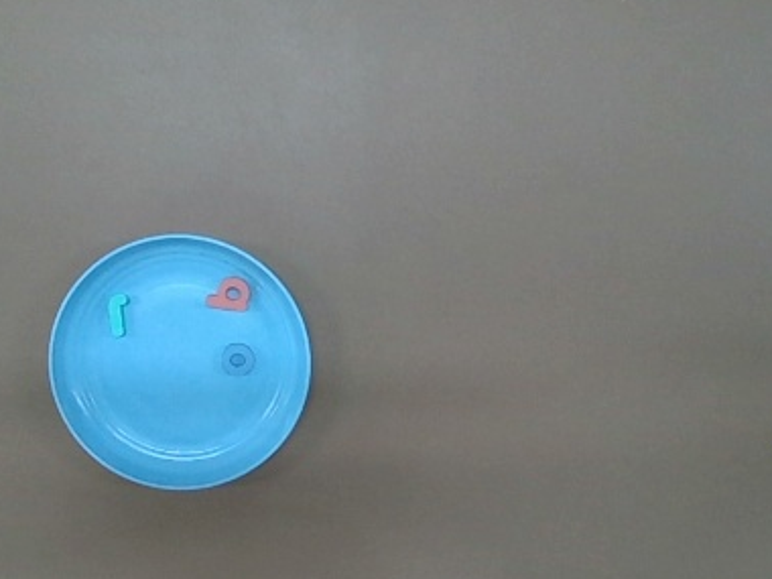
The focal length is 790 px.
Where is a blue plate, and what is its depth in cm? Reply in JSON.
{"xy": [181, 342], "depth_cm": 61.5}
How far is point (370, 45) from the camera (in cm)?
58.9
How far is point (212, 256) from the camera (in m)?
0.596
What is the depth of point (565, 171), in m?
0.608
